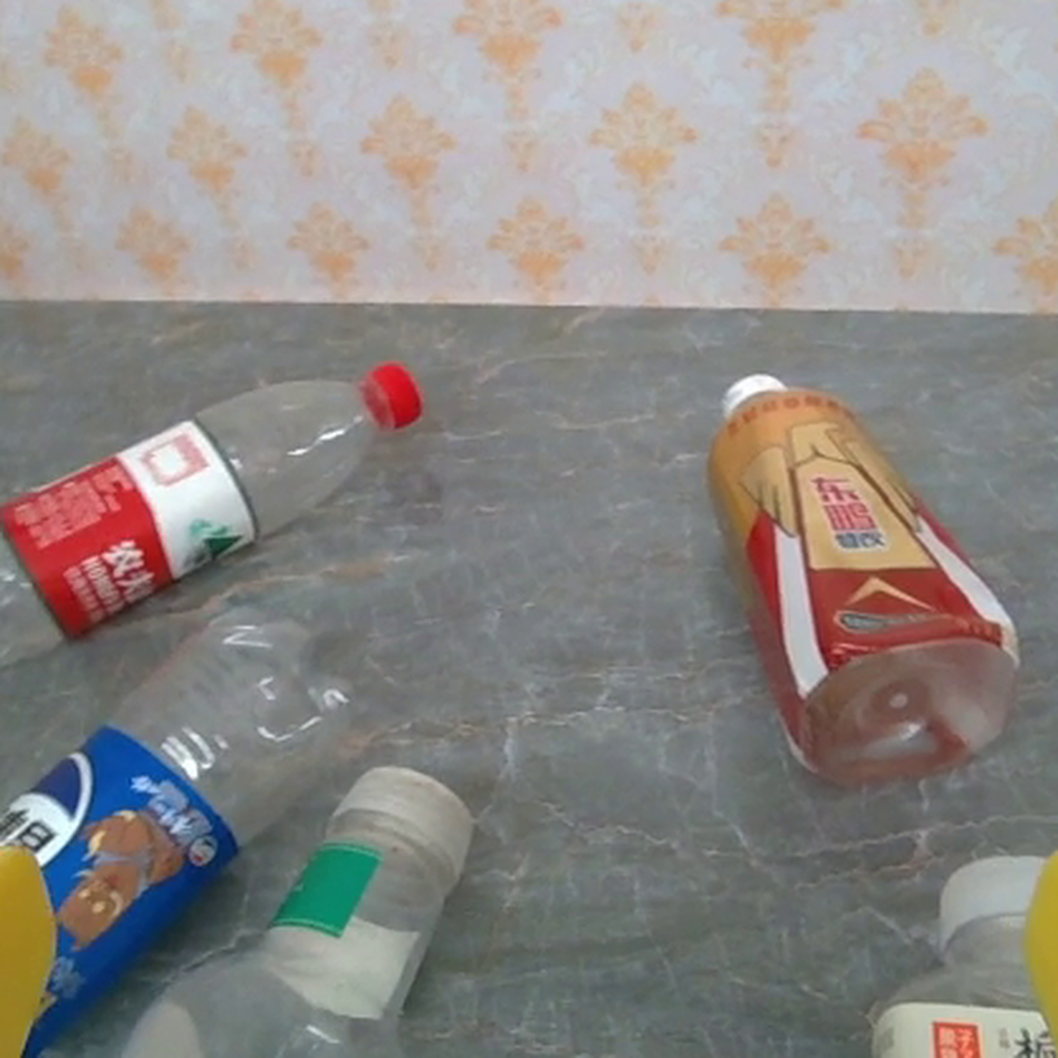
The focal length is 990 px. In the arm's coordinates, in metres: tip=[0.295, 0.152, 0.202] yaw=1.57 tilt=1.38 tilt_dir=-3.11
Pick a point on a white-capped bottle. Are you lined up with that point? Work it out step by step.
White-capped bottle: at (263, 1044)
Spot straight below the gripper: below the image
Gap right in the image ≈ -0.082 m
Gap up in the image ≈ 0.051 m
Image right, in the arm's axes = (cos(yaw), sin(yaw)) = (cos(1.57), sin(1.57)) = (0.001, 1.000)
Image up, in the arm's axes = (-sin(yaw), cos(yaw)) = (-1.000, 0.001)
Move = gap right × image right + gap up × image up = -0.082 × (0.001, 1.000) + 0.051 × (-1.000, 0.001) = (-0.051, -0.082) m
Goal = tip + move = (0.295, 0.152) + (-0.051, -0.082) = (0.244, 0.070) m
Distance to move = √((-0.051)² + (-0.082)²) = 0.097 m
Lined up (within 0.02 m)? 0.097 ≥ 0.02, so no
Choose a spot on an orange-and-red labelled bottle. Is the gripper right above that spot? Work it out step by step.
Orange-and-red labelled bottle: at (887, 640)
Spot straight below the gripper: below the image
Gap right in the image ≈ 0.082 m
Gap up in the image ≈ 0.149 m
Image right, in the arm's axes = (cos(yaw), sin(yaw)) = (cos(1.57), sin(1.57)) = (0.001, 1.000)
Image up, in the arm's axes = (-sin(yaw), cos(yaw)) = (-1.000, 0.001)
Move = gap right × image right + gap up × image up = 0.082 × (0.001, 1.000) + 0.149 × (-1.000, 0.001) = (-0.149, 0.082) m
Goal = tip + move = (0.295, 0.152) + (-0.149, 0.082) = (0.146, 0.234) m
Distance to move = √((-0.149)² + 0.082²) = 0.170 m
Lined up (within 0.02 m)? 0.170 ≥ 0.02, so no
